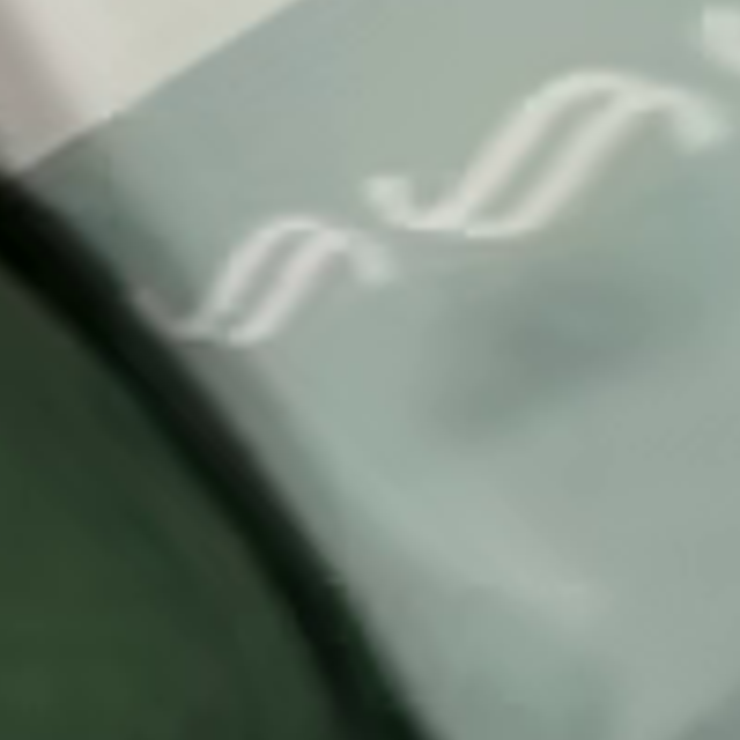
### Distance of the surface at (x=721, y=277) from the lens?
136 mm.

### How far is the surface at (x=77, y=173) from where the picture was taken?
179 mm.

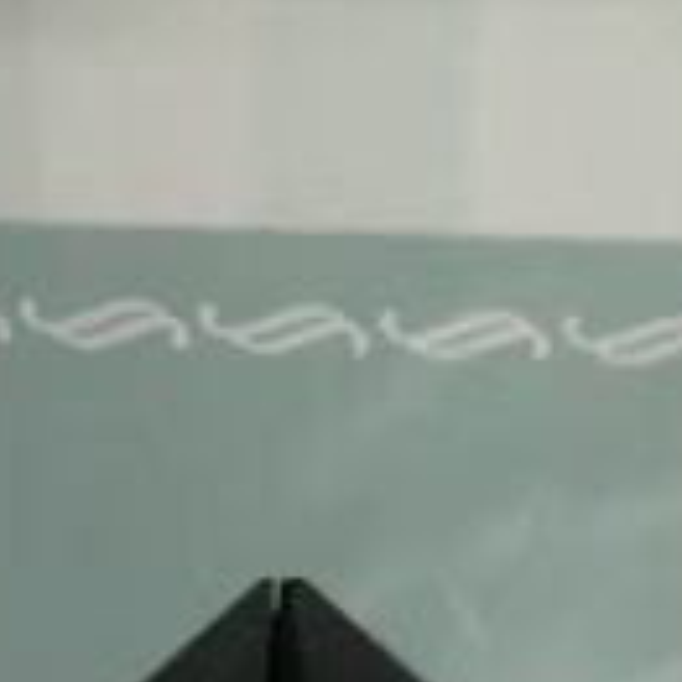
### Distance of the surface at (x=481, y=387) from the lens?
251 mm.

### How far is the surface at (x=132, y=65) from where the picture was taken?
230 mm.

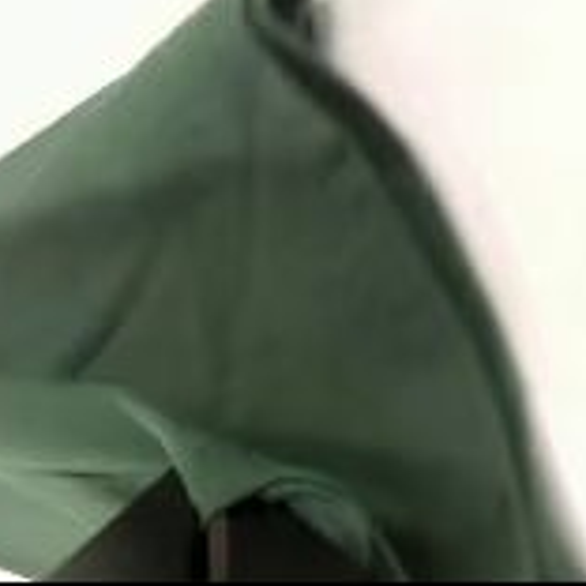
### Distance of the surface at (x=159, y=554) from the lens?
138 mm.

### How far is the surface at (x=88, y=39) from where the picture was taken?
250 mm.

